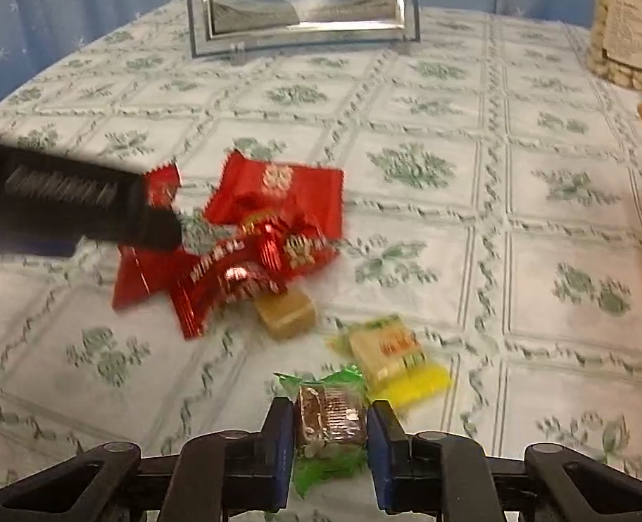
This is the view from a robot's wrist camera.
Which is at less depth: point (300, 311) or point (206, 56)?
=> point (300, 311)
So how far away from us is point (55, 477) in this picture in inches? No need to be exact.
=> 3
how far past point (569, 467) is point (32, 361), depth-wise
I need it in inches. No need to be exact.
=> 5
How far away does point (235, 355) sit from the point where this was shot in inches? No need to be exact.
=> 8
How far away from the viewer does point (365, 288) sit in inches? No need to be exact.
=> 9
